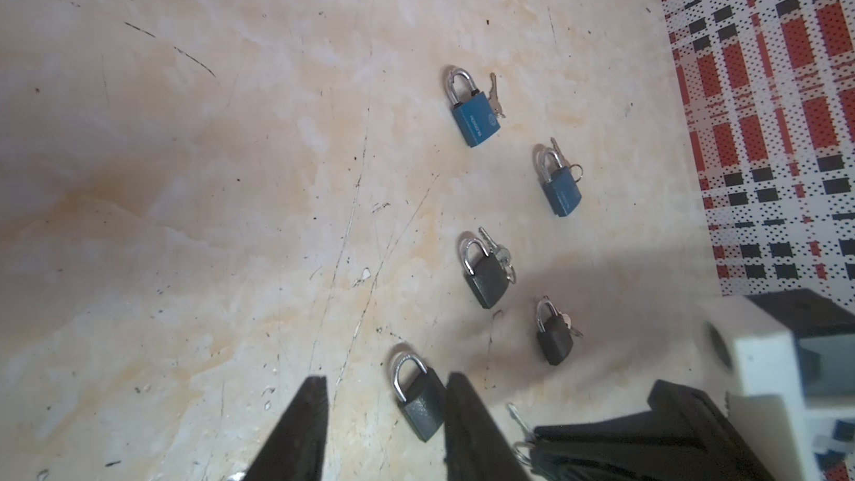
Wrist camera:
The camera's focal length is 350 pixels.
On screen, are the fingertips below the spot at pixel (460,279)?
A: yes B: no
A: yes
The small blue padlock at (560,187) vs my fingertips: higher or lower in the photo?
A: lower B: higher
B: higher
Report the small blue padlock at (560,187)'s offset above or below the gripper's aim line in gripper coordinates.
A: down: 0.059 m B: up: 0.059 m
A: down: 0.059 m
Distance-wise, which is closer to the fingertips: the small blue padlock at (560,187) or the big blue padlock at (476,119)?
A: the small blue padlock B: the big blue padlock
B: the big blue padlock
